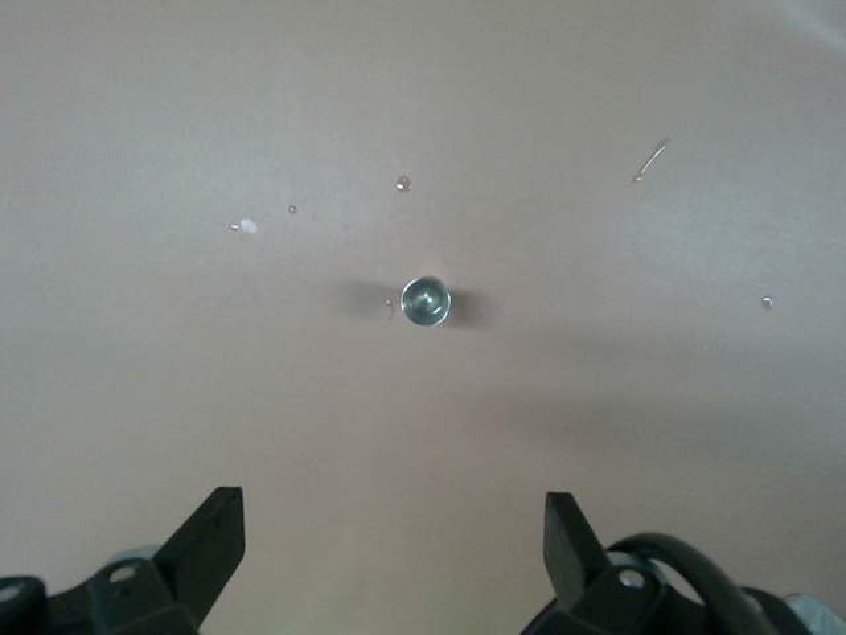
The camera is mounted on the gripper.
What left/right and up/down correction puts the small silver jigger @ [426, 299] dead ahead of the jaws?
(A) 1 cm right, then 5 cm up
(B) 1 cm right, then 5 cm down
(A) 1 cm right, then 5 cm up
How much reach is still needed along the approach axis to get level with the small silver jigger @ [426, 299]?
(A) 15 cm
(B) 23 cm
(C) 37 cm
(C) 37 cm
